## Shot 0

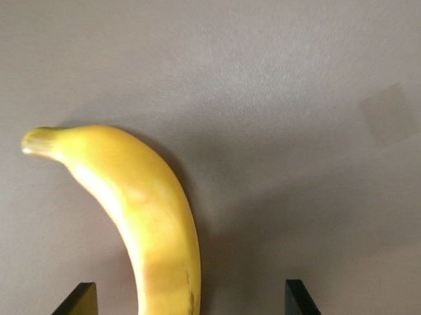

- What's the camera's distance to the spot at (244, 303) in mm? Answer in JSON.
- {"answer_mm": 192}
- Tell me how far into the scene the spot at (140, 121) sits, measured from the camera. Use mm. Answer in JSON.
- {"answer_mm": 184}
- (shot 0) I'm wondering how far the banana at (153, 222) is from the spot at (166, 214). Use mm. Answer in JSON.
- {"answer_mm": 7}
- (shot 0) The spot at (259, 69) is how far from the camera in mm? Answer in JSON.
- {"answer_mm": 174}
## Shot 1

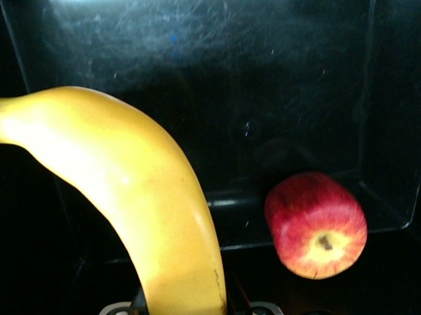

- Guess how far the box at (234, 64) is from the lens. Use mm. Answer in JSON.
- {"answer_mm": 223}
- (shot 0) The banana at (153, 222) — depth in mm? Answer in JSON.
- {"answer_mm": 163}
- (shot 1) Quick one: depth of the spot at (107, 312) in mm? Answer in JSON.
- {"answer_mm": 123}
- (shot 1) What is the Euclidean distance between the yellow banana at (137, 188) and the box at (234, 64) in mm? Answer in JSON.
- {"answer_mm": 143}
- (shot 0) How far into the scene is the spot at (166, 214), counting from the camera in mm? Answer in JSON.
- {"answer_mm": 164}
